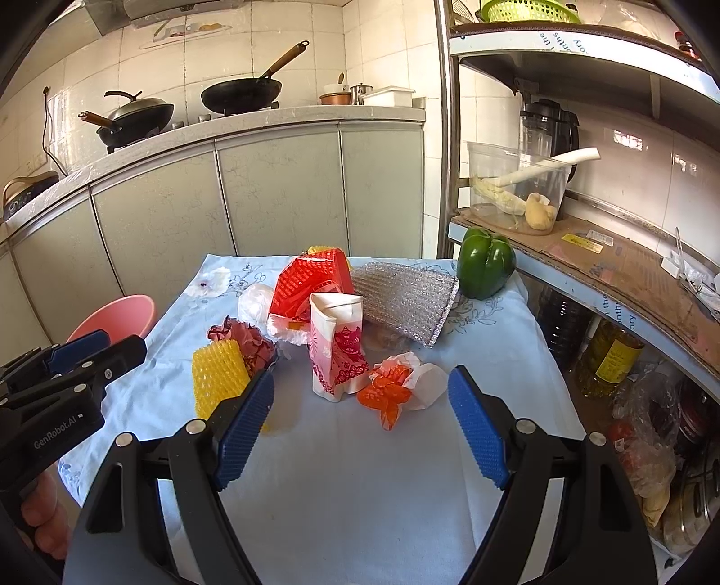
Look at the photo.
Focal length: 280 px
- Which direction, right or left, would you tug the green pepper near (486,263) to get it nearer the middle of the image?
A: left
B: right
- A
- If the image were rotated 180 degrees in its own plane, which side of the green pepper near (486,263) would the cup near (338,347) be on, right or left?
A: right
B: left
- A
